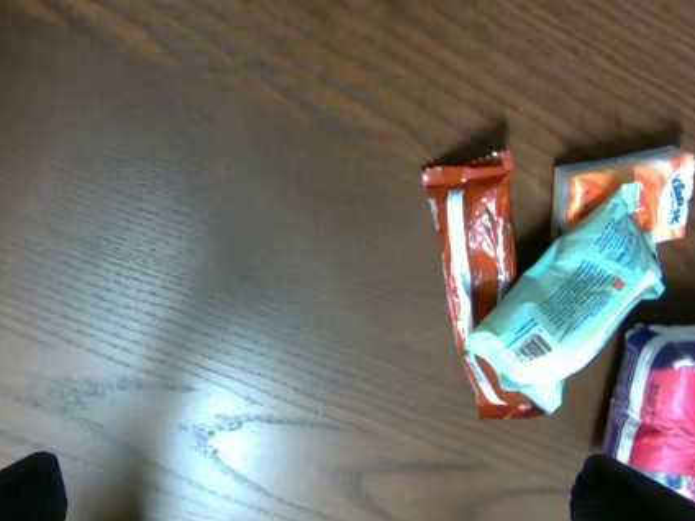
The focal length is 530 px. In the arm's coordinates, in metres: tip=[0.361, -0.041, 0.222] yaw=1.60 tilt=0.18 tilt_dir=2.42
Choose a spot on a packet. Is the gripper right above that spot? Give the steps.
Packet: at (551, 325)
Going straight down, the gripper lands at: (266, 227)
Gap right in the image ≈ 0.152 m
Gap up in the image ≈ -0.044 m
Image right, in the arm's axes = (cos(yaw), sin(yaw)) = (cos(1.60), sin(1.60)) = (-0.029, 1.000)
Image up, in the arm's axes = (-sin(yaw), cos(yaw)) = (-1.000, -0.029)
Move = gap right × image right + gap up × image up = 0.152 × (-0.029, 1.000) + (-0.044) × (-1.000, -0.029) = (0.040, 0.153) m
New position = tip + move = (0.361, -0.041) + (0.040, 0.153) = (0.401, 0.112) m
Distance to move = √(0.040² + 0.153²) = 0.158 m
Lined up (within 0.02 m)? 0.158 ≥ 0.02, so no
